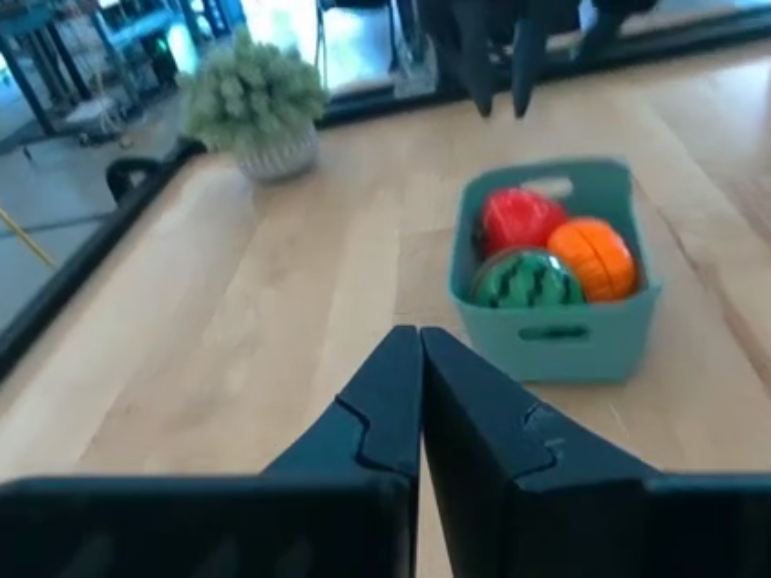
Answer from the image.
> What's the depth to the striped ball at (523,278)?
29.9 cm
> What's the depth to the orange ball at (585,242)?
32.8 cm
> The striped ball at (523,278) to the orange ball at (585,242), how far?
5.4 cm
